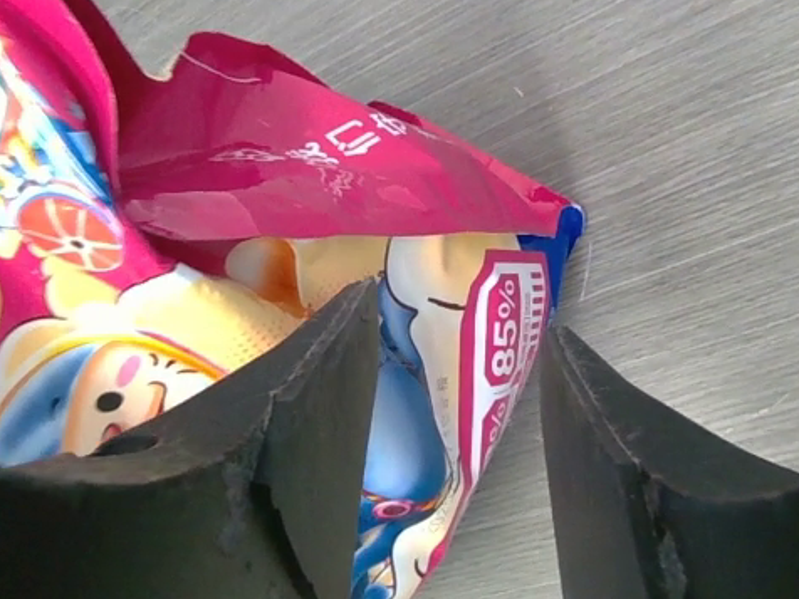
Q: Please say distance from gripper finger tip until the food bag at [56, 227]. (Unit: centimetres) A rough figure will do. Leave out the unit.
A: 8
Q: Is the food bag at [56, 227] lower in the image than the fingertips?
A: no
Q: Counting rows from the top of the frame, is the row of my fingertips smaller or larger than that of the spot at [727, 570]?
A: smaller
